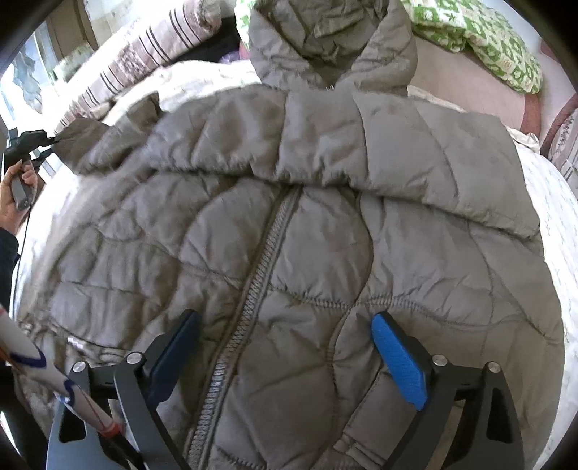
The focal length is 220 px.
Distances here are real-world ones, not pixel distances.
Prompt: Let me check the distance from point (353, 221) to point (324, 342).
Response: ~7.8 cm

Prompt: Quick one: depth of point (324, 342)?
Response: ~9.9 cm

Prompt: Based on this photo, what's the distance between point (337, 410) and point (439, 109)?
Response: ~29.2 cm

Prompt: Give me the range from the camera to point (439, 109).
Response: ~17.0 cm

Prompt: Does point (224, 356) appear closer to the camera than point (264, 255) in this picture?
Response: yep

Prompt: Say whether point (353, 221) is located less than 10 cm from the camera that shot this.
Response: nope

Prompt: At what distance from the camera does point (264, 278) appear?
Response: ~12.4 cm

